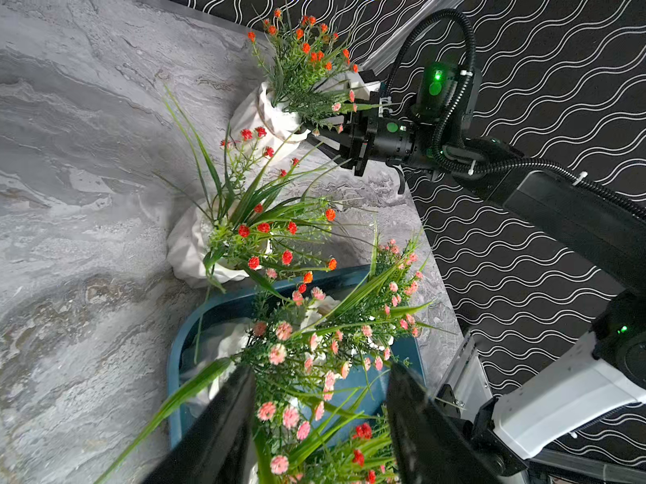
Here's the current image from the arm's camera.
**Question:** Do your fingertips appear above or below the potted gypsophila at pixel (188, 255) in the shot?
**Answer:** In the shot, the fingertips are below the potted gypsophila at pixel (188, 255).

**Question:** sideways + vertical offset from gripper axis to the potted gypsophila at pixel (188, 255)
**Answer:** It's 12.5 cm to the left and 4.5 cm down.

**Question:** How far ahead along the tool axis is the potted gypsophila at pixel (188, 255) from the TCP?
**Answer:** 15.3 cm forward.

